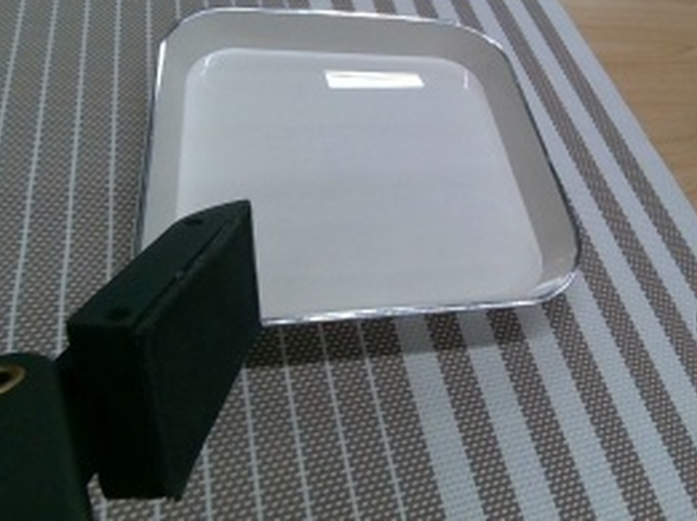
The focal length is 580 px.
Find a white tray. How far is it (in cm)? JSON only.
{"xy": [351, 193], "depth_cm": 22.7}
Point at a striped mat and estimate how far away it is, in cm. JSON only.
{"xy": [36, 81], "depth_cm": 22.7}
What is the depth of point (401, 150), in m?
0.25
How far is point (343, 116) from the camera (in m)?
0.25
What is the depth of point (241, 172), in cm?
22.2
